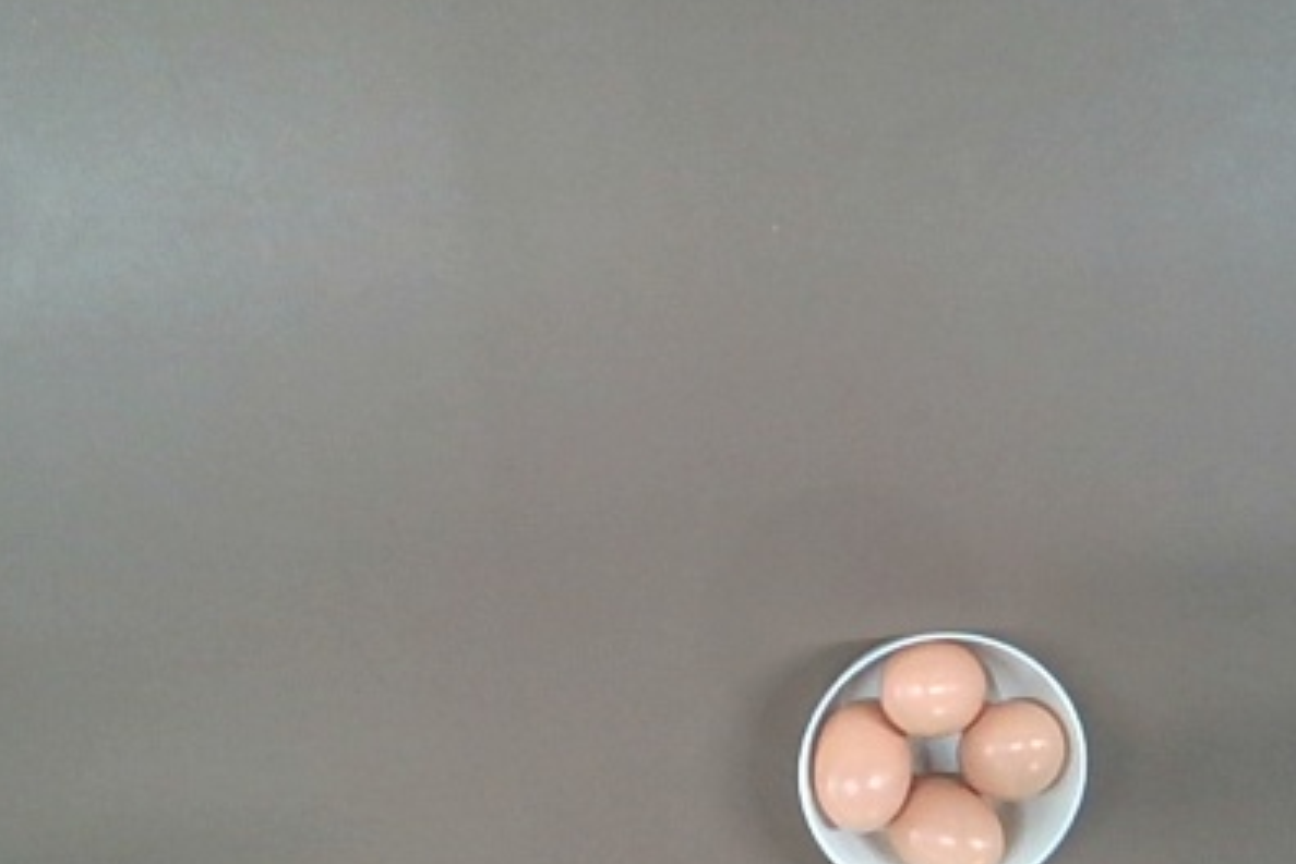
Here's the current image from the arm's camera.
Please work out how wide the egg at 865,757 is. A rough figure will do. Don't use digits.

four centimetres

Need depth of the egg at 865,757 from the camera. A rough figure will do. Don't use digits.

fifty-two centimetres

